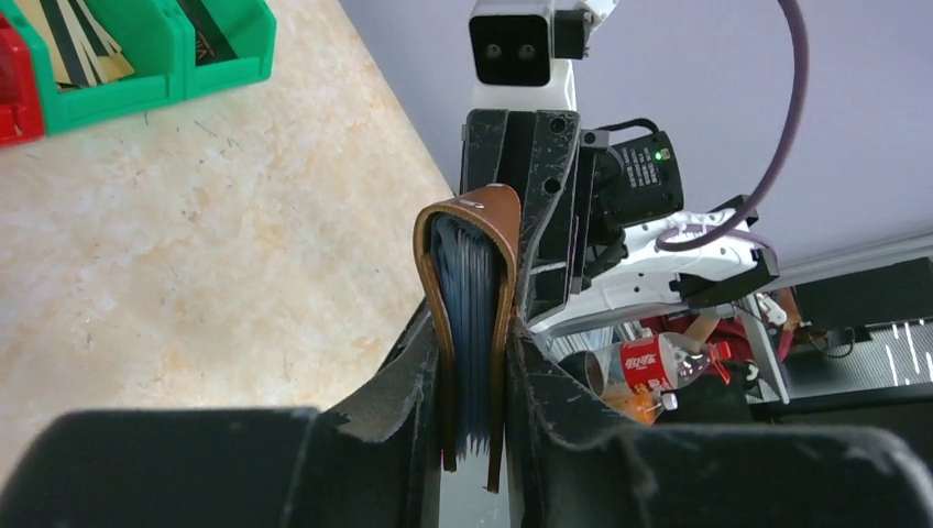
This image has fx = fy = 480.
> Which way is the card holder @ (500, 220) from the fingertips, left or right, and how far? Tell me briefly.
About 0.006 meters to the right.
> Given the gripper's current pointing direction, how far ahead of the fingertips is the green bin @ (134, 81)? Tell me briefly.
0.287 meters forward.
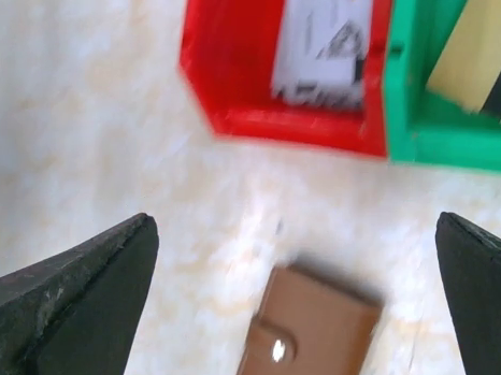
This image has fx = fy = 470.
> Which way is the green bin @ (412, 37) from the fingertips, left or right, and how far? Tell me briefly.
About 0.055 meters to the right.
> Given the gripper's current pointing direction, how far ahead of the fingertips is the green bin @ (412, 37)? Tell me briefly.
0.113 meters forward.
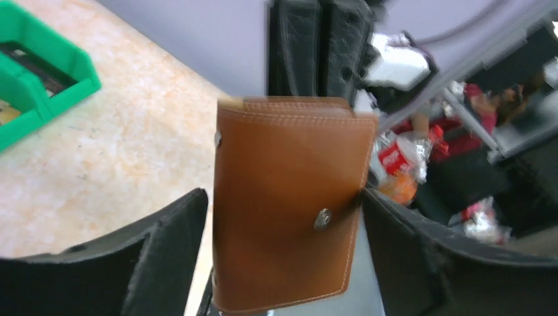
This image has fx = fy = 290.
> Which way is the folded card holder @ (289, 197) from the fingertips, left or right, and how far? Tell me briefly.
About 0.003 meters to the right.
